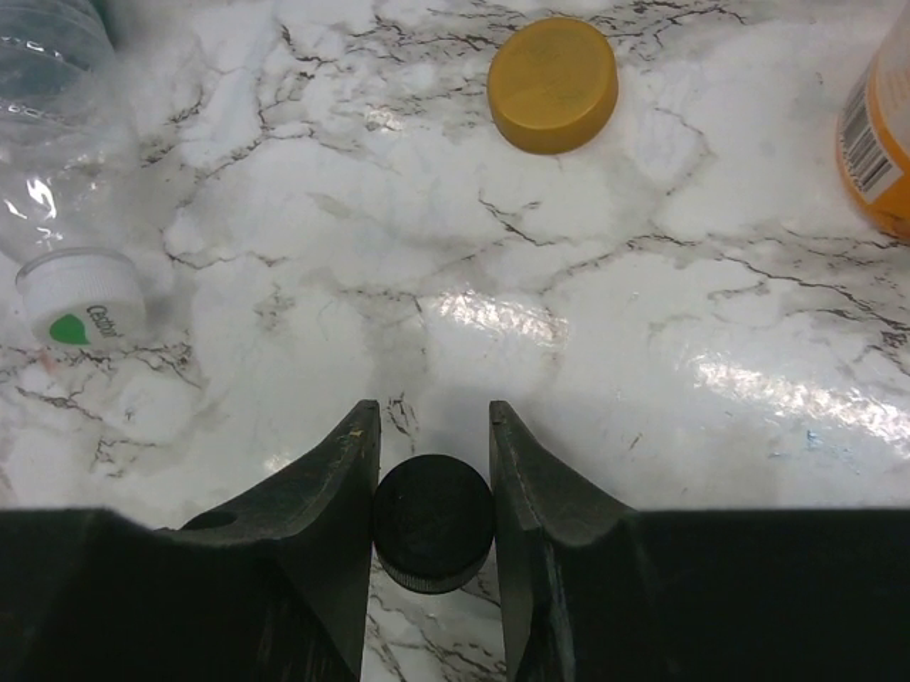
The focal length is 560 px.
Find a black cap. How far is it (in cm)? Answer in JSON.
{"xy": [431, 503], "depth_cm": 12.9}
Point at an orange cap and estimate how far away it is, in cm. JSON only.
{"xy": [555, 81], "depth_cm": 16.7}
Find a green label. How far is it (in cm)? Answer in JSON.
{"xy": [67, 330], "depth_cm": 17.4}
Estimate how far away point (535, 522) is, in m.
0.07
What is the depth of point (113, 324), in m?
0.18
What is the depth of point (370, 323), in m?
0.18
